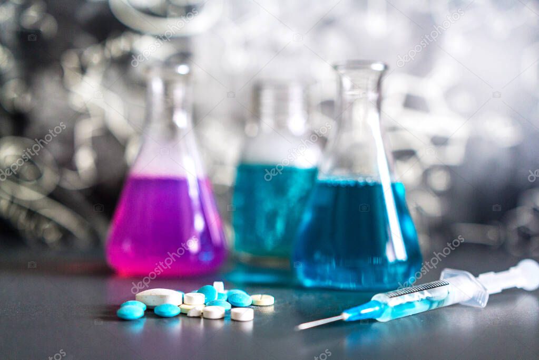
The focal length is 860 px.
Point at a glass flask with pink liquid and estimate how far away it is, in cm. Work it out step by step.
Position in the image: (167, 193)
Edge pixels: (164, 276), (170, 67)
Size in pixels = √((170 - 164)² + (276 - 67)²) = 209 px
True size ≈ 9.7 cm
Depth = focal length · true size / size in pixels = 860 · 9.7 / 209 = 39.9 cm
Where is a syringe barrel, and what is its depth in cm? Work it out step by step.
Position in the image: (429, 295)
Edge pixels: (375, 318), (480, 284)
Size in pixels = √((480 - 375)² + (318 - 284)²) = 110 px
True size ≈ 4.3 cm
Depth = focal length · true size / size in pixels = 860 · 4.3 / 110 = 33.6 cm
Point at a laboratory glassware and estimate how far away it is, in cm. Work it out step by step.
Position in the image: (356, 199)
Edge pixels: (354, 289), (359, 60)
Size in pixels = √((359 - 354)² + (289 - 60)²) = 229 px
True size ≈ 9.7 cm
Depth = focal length · true size / size in pixels = 860 · 9.7 / 229 = 36.4 cm
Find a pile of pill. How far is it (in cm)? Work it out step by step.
Position in the image: (195, 303)
Edge pixels: (120, 305), (274, 301)
Size in pixels = √((274 - 120)² + (305 - 301)²) = 154 px
True size ≈ 6.1 cm
Depth = focal length · true size / size in pixels = 860 · 6.1 / 154 = 34.1 cm
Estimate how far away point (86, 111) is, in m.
0.485
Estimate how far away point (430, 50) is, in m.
0.482
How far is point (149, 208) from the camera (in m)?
0.395
